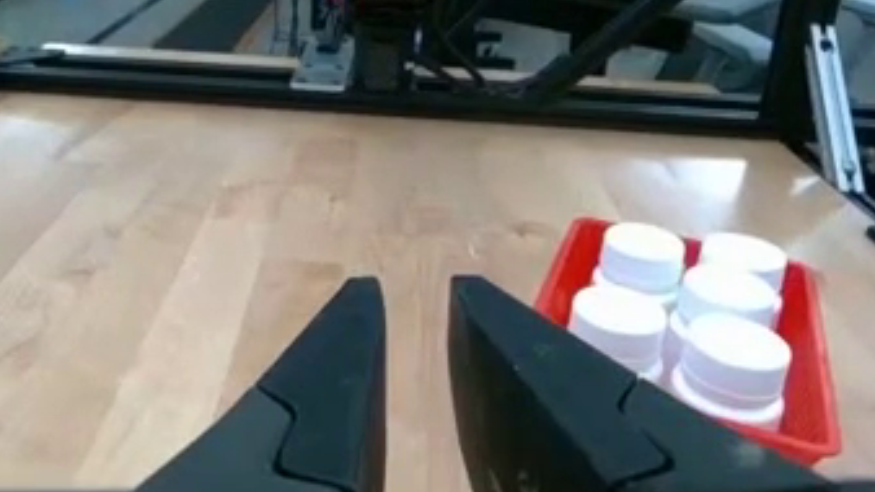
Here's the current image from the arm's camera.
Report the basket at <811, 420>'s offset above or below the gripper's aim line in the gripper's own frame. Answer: down by 12.7 cm
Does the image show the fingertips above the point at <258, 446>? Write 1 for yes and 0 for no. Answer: 1
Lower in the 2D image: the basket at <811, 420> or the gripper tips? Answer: the basket at <811, 420>
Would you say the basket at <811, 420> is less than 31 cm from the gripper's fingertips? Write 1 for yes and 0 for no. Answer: 1
